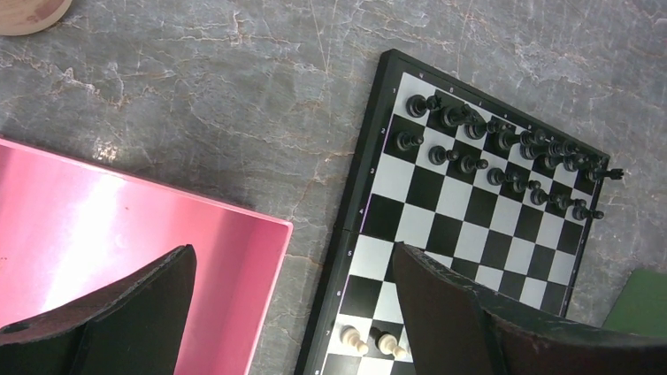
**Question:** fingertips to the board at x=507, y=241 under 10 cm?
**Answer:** Nope.

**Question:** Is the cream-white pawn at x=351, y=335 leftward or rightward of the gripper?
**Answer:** Right.

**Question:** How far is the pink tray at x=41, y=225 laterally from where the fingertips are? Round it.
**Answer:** Left by 15 cm.

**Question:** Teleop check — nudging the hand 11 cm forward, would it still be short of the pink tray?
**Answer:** Nope.

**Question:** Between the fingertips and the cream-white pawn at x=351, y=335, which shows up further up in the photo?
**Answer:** The fingertips.

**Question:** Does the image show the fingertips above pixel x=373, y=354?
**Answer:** Yep.

